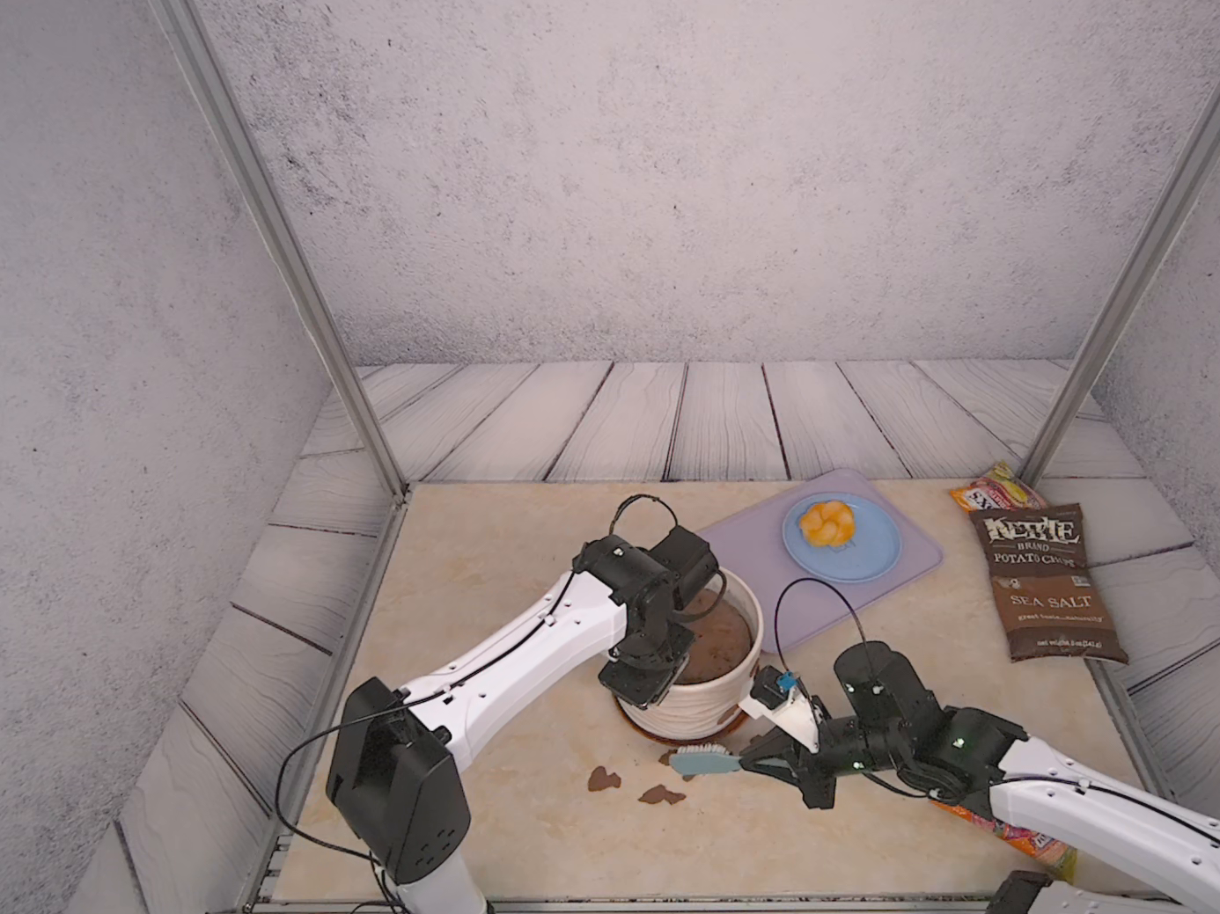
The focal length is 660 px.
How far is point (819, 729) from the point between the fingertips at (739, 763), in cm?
11.3
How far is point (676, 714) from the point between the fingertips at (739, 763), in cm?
12.7
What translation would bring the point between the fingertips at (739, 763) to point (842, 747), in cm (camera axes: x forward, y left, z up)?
-8.3, -9.4, 4.4
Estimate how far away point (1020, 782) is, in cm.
53.0
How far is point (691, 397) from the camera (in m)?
1.13
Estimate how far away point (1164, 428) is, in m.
0.93
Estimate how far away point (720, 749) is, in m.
0.77
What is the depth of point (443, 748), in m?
0.44
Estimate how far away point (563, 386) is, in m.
1.12
